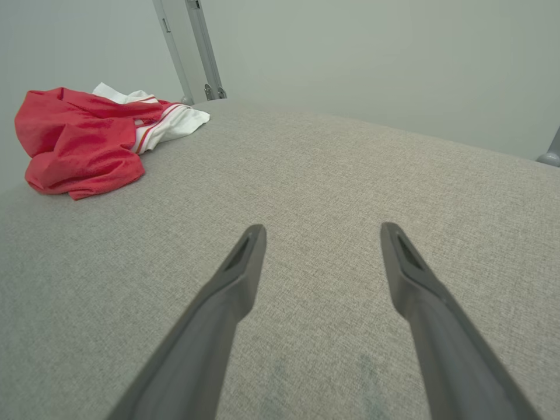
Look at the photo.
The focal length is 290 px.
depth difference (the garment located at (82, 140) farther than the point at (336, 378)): 18 centimetres.
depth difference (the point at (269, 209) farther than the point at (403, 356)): 11 centimetres.
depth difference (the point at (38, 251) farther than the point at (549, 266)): 11 centimetres.
